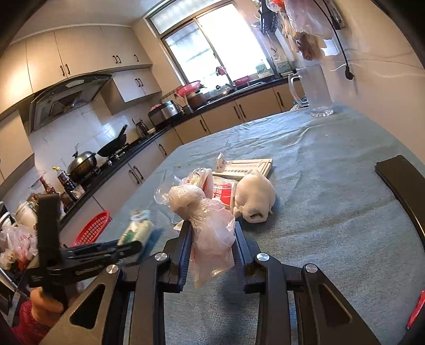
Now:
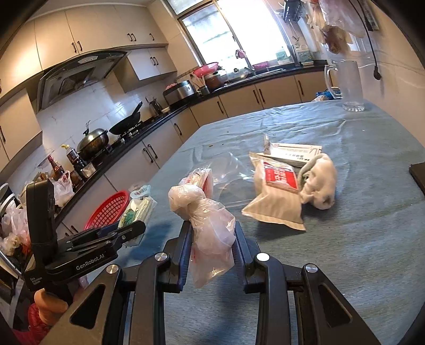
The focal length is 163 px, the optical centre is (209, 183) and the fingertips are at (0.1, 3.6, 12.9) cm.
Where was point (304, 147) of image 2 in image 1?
[254, 162]
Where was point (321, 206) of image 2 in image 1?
[251, 219]
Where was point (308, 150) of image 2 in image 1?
[257, 164]
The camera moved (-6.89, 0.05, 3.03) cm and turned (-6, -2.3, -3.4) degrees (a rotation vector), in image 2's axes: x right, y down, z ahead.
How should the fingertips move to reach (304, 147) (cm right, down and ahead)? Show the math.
Same point in image 1: (254, 162)
Lens distortion: too large to triangulate
Estimated depth ≈ 24.2 cm
Right of the camera ≈ 16.4 cm
Down from the camera ≈ -6.1 cm
From the fingertips = (right, down, depth) - fingertips = (16.4, -6.1, 24.2) - (0.1, 3.6, 12.9) = (16.3, -9.7, 11.3) cm
Is that point where the fingertips would close? no
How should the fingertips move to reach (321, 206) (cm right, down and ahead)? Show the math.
Same point in image 1: (251, 219)
Lens distortion: too large to triangulate
Estimated depth ≈ 14.4 cm
Right of the camera ≈ 12.0 cm
Down from the camera ≈ 2.5 cm
From the fingertips = (right, down, depth) - fingertips = (12.0, 2.5, 14.4) - (0.1, 3.6, 12.9) = (11.9, -1.1, 1.5) cm
Is that point where the fingertips would close? no
